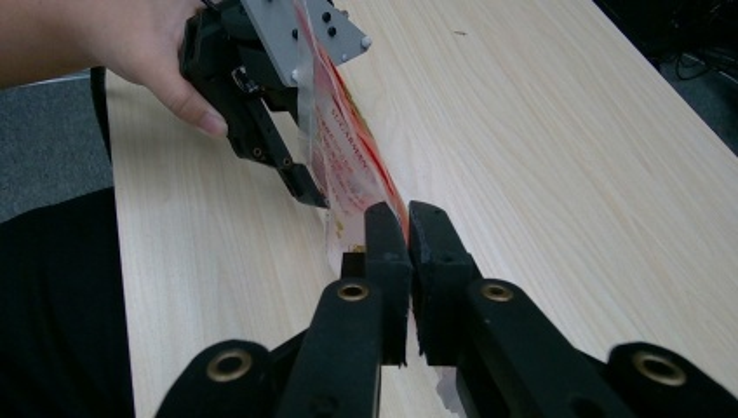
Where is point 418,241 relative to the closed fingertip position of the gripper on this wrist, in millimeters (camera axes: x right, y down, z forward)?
(3, 1, -24)

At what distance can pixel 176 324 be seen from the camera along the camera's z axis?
0.26 meters

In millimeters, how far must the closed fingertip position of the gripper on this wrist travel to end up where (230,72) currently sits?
157

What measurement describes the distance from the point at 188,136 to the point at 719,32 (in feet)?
6.35

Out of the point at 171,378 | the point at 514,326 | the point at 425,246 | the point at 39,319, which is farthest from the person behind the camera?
the point at 39,319

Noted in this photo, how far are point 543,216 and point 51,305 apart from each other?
1.436 feet

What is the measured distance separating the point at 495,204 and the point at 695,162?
23.8 centimetres

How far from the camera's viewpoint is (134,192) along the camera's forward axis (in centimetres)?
30.6

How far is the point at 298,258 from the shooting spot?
0.30 metres

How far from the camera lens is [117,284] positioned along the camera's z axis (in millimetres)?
339

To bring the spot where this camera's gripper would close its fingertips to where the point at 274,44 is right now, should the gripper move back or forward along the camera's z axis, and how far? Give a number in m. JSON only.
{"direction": "forward", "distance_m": 0.065}

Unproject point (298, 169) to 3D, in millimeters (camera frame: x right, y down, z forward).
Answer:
(-48, -26, 258)

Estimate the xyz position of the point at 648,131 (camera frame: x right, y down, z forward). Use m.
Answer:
(0.302, -0.083, 0.405)

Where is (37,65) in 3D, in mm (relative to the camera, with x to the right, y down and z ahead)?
(-219, -95, 249)

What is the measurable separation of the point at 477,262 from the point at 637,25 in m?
1.40

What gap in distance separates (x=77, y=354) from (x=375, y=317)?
37.5cm

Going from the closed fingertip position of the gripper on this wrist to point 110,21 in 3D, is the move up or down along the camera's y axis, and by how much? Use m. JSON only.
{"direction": "up", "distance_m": 0.113}

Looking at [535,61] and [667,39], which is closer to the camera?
[535,61]

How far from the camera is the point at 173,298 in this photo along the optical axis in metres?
0.27

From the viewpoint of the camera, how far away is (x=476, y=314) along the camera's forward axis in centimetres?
6.7

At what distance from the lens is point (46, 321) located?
318 millimetres

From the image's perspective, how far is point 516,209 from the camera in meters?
0.34

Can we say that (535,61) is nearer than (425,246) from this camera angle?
No

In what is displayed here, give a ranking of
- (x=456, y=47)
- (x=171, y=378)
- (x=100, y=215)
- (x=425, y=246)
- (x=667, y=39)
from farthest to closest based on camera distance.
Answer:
(x=667, y=39) → (x=456, y=47) → (x=100, y=215) → (x=171, y=378) → (x=425, y=246)

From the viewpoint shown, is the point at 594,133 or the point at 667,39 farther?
the point at 667,39

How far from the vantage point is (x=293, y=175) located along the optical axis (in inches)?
10.15

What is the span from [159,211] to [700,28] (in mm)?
1842
